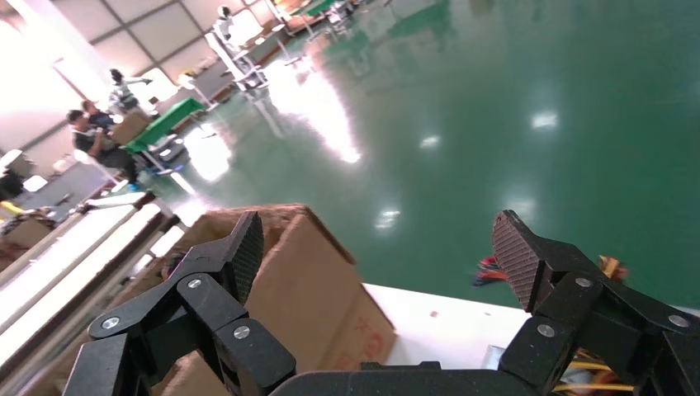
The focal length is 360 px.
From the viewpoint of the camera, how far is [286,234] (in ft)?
1.365

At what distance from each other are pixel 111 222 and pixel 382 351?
111.6cm

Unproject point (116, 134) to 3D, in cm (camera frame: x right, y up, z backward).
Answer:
(-321.6, 91.8, -487.0)

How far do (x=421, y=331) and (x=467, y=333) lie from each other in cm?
6.4

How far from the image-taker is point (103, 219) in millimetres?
1300

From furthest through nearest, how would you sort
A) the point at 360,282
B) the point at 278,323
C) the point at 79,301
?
1. the point at 79,301
2. the point at 360,282
3. the point at 278,323

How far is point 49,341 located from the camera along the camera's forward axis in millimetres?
967

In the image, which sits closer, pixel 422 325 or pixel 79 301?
pixel 422 325

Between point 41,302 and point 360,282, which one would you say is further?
point 41,302

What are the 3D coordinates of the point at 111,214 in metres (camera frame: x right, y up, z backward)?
(-0.867, -0.046, -1.282)

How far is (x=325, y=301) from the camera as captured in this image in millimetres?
438

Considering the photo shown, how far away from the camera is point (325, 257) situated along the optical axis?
1.460 feet

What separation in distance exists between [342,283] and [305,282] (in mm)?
61

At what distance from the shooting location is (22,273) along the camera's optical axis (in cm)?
128.5

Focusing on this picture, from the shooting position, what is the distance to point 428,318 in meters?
0.523

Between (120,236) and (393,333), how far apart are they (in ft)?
3.407

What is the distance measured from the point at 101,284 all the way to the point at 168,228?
25.4 centimetres

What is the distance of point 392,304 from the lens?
0.571 meters

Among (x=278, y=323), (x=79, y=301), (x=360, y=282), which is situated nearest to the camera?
(x=278, y=323)

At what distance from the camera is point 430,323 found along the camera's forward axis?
1.688 ft

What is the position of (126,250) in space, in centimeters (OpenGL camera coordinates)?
(-71.2, -15.2, -112.6)

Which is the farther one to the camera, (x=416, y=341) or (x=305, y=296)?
(x=416, y=341)

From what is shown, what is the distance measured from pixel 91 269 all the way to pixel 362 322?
1026 millimetres
